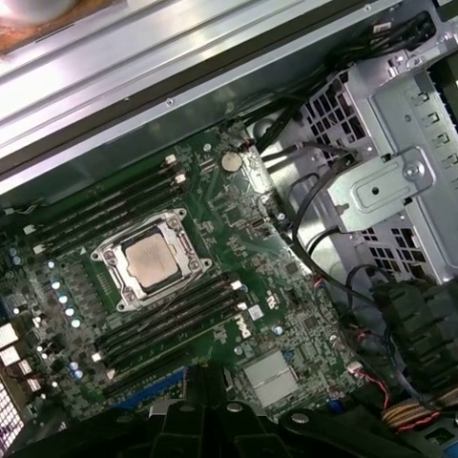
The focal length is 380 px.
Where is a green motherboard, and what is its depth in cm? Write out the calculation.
Pixel: (159, 271)
Opposite edges: (26, 376), (292, 255)
Apparent size = √((292 − 26)² + (376 − 255)²) = 292 px
Actual size ≈ 28.4 cm
Distance = focal length × actual size / apparent size = 380 × 28.4 / 292 = 37.0 cm
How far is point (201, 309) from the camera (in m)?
0.37
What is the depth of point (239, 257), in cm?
38.2
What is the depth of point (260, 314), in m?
0.38
